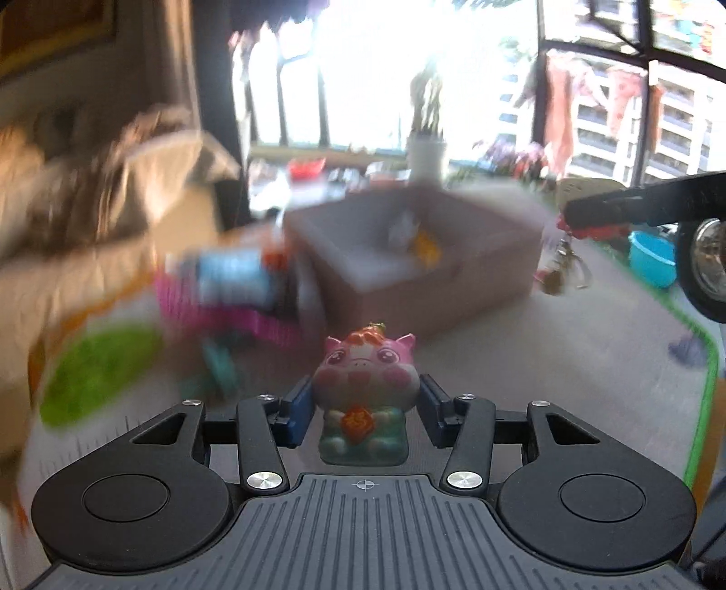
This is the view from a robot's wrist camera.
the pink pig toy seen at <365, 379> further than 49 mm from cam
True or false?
true
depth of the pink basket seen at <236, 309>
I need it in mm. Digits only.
249
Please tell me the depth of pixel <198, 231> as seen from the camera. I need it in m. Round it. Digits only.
0.87
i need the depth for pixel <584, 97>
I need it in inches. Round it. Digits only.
57
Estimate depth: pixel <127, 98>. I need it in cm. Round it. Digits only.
98
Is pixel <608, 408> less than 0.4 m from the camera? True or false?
true
